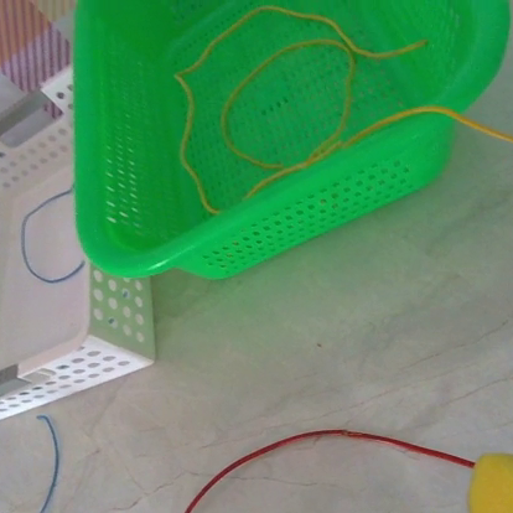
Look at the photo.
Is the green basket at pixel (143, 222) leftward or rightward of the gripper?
left
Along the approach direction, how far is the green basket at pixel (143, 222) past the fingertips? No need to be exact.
11in
